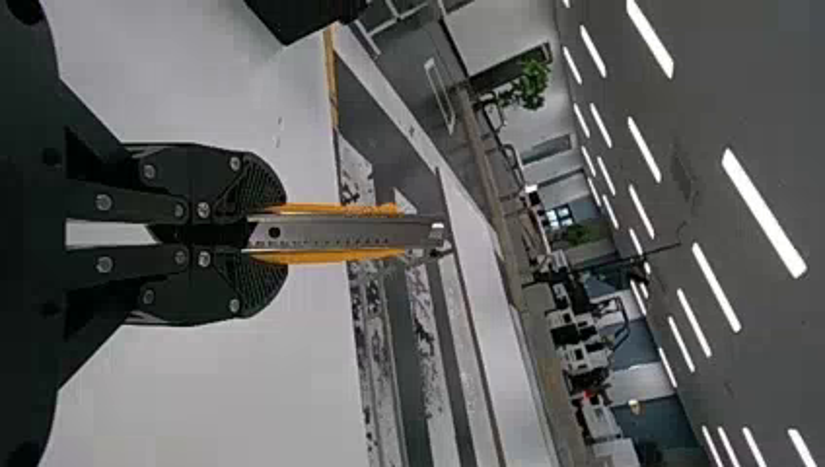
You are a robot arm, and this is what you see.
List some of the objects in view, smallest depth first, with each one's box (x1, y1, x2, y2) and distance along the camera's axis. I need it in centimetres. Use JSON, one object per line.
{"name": "ceiling light", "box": [722, 150, 807, 278], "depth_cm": 343.7}
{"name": "ceiling light", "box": [627, 0, 675, 78], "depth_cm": 467.3}
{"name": "ceiling light", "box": [693, 243, 741, 333], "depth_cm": 595.4}
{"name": "ceiling light", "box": [628, 117, 662, 183], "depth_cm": 685.9}
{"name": "ceiling light", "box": [580, 25, 607, 78], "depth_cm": 789.2}

